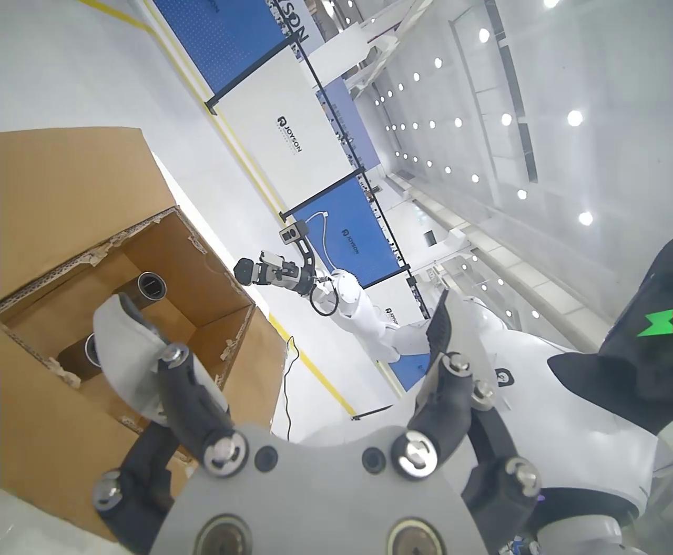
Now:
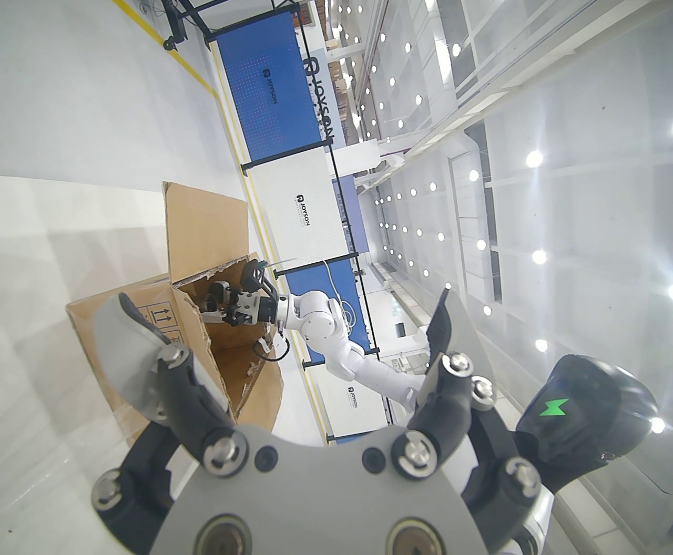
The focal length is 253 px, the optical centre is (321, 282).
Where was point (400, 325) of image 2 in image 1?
[429, 233]
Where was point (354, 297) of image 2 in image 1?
[371, 219]
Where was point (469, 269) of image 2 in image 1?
[497, 153]
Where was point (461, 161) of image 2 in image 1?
[466, 21]
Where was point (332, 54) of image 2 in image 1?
out of view
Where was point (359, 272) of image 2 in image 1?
[372, 190]
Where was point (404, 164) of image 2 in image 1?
[398, 44]
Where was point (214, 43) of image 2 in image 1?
out of view
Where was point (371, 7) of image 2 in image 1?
out of view
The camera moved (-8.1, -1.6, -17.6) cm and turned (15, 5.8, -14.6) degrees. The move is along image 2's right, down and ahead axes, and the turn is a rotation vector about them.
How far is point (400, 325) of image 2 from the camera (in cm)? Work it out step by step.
Match in image 1: (429, 233)
Lens distortion: small
With the camera's turn undone = (429, 233) rotated by (-15, -5.8, 14.6) degrees = (400, 324)
Shift in y = 324 − 325 = -1 px, too small to triangulate
Depth ≈ 701.3 cm
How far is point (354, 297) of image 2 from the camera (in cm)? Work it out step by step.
Match in image 1: (371, 219)
Lens distortion: small
With the camera's turn undone = (371, 219) rotated by (-15, -5.8, 14.6) degrees = (349, 297)
Shift in x = 349 − 354 = -5 px, too small to triangulate
Depth ≈ 350.1 cm
